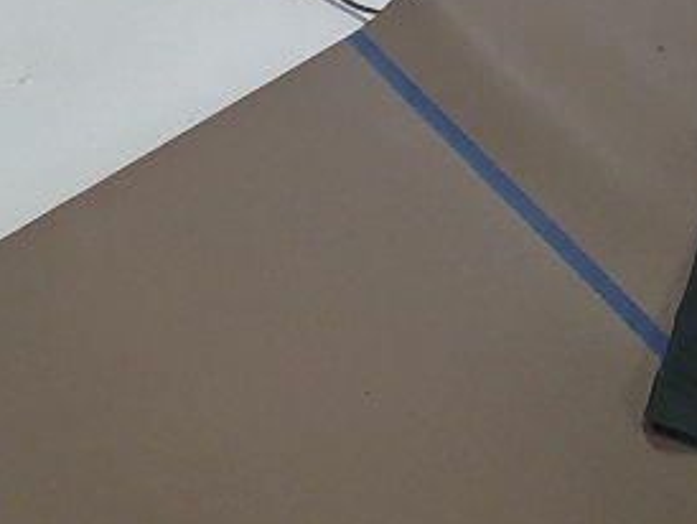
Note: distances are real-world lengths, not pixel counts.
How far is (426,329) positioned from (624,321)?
3.66 inches

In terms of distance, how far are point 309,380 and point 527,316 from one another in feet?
0.36

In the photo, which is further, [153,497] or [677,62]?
[677,62]

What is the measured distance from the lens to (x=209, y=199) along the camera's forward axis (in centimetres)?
62.4

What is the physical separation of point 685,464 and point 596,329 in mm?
76

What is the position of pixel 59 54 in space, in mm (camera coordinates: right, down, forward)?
(-203, -145, 832)

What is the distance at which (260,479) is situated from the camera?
0.54 meters

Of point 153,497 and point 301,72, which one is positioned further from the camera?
point 301,72

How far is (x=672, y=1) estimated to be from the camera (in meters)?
0.67

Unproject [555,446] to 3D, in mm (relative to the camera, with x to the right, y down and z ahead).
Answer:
(93, 83, 535)

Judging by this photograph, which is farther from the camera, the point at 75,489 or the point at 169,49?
the point at 169,49

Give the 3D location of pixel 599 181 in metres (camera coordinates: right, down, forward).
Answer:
(0.126, -0.040, 0.611)

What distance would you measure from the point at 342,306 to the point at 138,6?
369mm

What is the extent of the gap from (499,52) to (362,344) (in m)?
0.19

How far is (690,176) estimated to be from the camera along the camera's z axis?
609mm

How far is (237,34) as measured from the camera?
0.83m

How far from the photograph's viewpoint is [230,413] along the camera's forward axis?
557 mm

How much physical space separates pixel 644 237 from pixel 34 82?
44.4 cm

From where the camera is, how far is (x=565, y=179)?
0.61m

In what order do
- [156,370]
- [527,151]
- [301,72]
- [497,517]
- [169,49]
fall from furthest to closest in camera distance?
[169,49], [301,72], [527,151], [156,370], [497,517]

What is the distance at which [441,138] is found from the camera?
63.3 cm

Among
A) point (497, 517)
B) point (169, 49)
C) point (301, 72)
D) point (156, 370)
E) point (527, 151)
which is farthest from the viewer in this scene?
point (169, 49)

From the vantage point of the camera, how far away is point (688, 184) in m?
0.61
